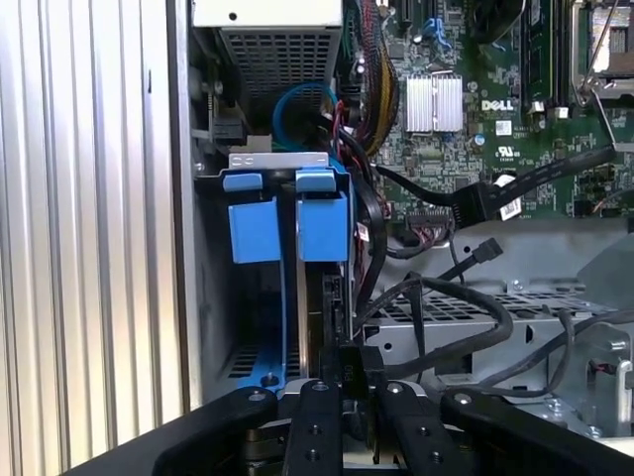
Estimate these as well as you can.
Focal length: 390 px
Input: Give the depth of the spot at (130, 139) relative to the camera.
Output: 32.0 cm
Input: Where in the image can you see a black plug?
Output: (350, 363)
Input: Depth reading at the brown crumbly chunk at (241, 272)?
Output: Not found
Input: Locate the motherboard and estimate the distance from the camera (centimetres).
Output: (445, 149), 31.0 cm
